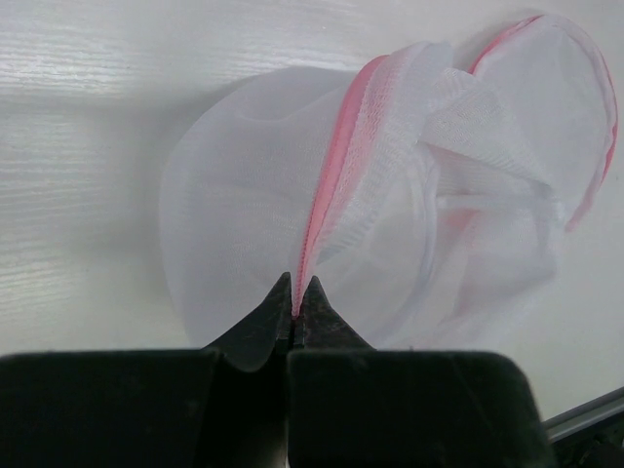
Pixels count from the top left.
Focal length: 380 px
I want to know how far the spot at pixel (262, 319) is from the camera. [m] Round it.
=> 0.10 metres or so.
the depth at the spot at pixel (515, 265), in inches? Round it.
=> It's roughly 12 inches from the lens.
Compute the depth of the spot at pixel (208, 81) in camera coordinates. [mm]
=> The spot at pixel (208, 81) sits about 176 millimetres away.
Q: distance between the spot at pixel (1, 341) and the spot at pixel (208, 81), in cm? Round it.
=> Best guess: 15 centimetres.
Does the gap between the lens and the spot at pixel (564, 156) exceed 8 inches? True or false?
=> True
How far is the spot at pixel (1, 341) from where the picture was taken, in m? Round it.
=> Roughly 0.17 metres from the viewpoint.
